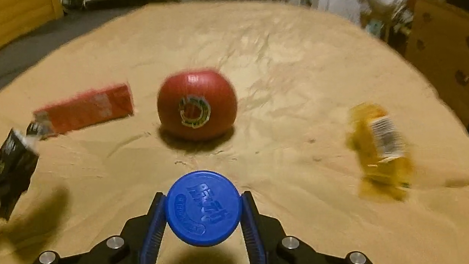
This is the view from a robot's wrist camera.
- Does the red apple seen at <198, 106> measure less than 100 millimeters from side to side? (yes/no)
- Yes
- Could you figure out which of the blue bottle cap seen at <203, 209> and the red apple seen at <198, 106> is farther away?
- The red apple is deeper.
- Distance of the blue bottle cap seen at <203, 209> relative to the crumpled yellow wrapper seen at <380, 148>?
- My estimate is 168 millimeters.
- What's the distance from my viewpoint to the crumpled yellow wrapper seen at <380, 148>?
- It's roughly 162 millimeters from the lens.
